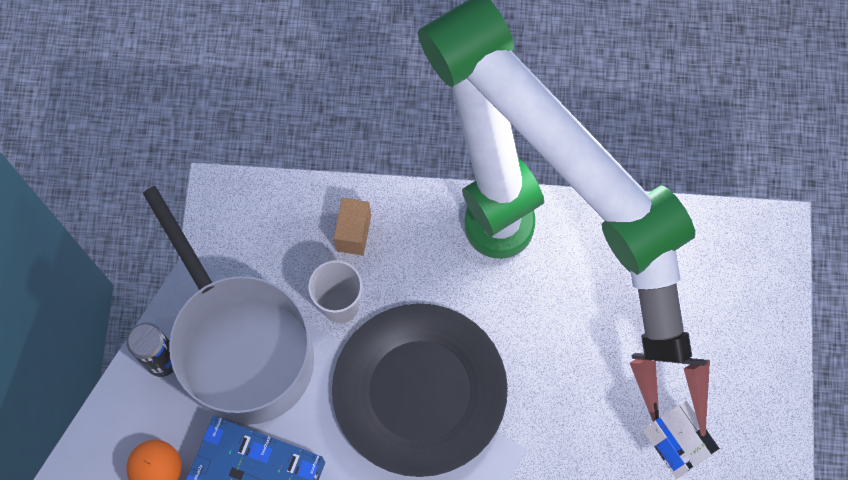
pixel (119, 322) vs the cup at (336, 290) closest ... cup at (336, 290)
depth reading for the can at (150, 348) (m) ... 2.0
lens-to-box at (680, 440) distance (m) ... 1.8
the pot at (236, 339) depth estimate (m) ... 2.1
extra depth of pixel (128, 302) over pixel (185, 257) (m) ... 1.0
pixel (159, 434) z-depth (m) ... 2.1
